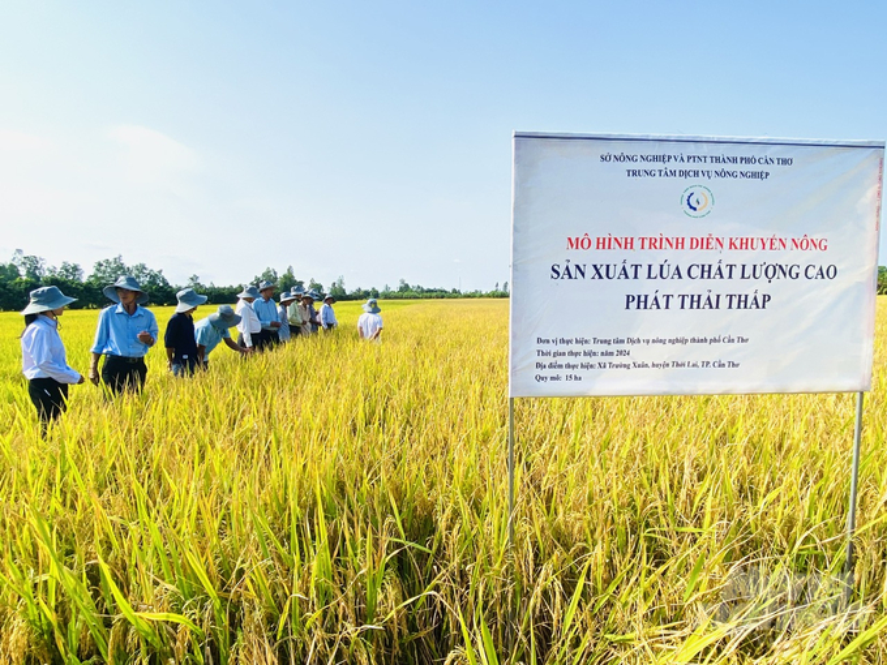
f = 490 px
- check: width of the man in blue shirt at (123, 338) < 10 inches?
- No
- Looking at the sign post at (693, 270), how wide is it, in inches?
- 63.8 inches or so.
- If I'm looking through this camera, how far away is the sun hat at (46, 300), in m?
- It's 3.764 metres away.
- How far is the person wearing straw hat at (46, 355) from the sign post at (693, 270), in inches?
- Roughly 172.0 inches in a straight line.
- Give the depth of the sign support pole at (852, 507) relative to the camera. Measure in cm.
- 214.4 centimetres from the camera.
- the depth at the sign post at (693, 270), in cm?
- The sign post at (693, 270) sits about 217.7 centimetres away.
